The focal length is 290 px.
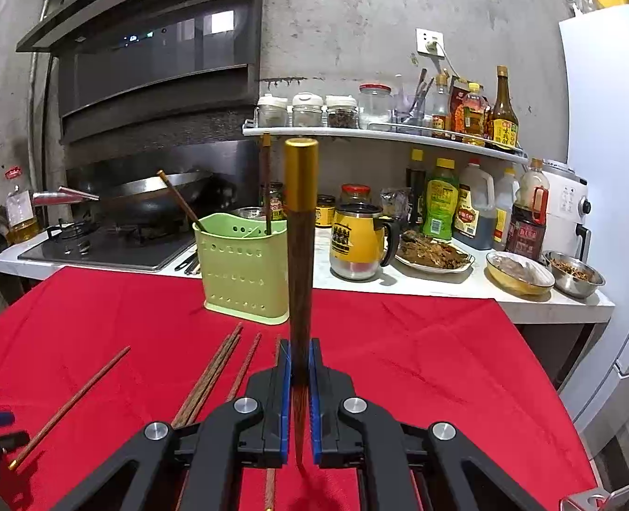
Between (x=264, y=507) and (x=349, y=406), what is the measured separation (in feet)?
0.597

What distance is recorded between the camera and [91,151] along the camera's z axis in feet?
2.802

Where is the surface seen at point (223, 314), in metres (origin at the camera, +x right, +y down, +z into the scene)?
(-0.136, 0.088, 0.414)

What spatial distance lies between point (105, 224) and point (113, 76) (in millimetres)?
561

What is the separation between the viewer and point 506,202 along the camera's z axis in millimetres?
703

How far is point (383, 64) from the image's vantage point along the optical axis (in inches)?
27.51

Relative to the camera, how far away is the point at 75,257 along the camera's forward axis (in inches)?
23.03

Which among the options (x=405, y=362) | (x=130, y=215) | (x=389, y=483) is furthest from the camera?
(x=130, y=215)

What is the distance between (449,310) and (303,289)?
43.4cm

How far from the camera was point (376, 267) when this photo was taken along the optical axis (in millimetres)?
530

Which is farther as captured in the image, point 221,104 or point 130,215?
point 221,104

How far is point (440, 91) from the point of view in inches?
25.29

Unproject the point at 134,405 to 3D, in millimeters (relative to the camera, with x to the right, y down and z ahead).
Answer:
(-194, 159, 236)

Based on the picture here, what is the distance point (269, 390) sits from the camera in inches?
3.25

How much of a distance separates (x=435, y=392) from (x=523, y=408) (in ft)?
0.400

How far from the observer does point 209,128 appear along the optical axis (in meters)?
0.813

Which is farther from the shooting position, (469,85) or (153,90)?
(153,90)
